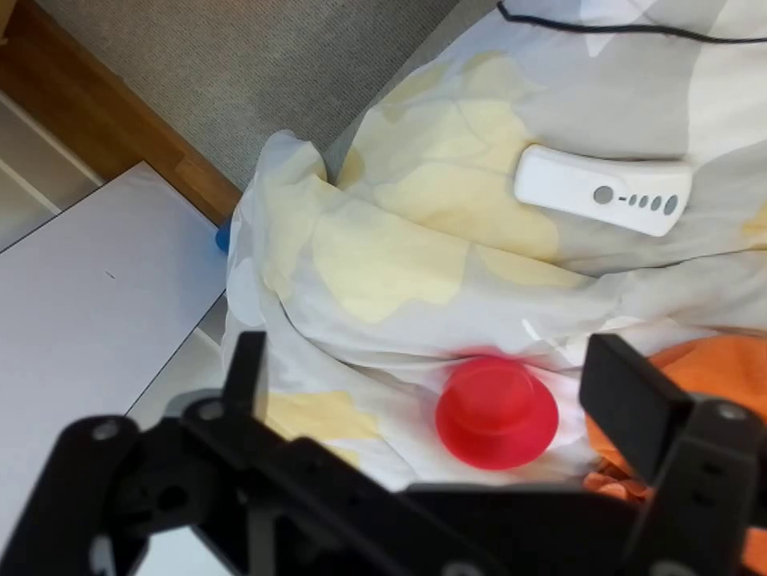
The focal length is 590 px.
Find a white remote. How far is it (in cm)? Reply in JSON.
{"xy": [629, 194], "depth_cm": 47.9}
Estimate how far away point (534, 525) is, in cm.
8.7
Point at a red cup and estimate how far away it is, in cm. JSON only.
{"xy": [497, 417], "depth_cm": 61.3}
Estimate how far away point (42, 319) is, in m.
1.019
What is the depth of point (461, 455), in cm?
61.0
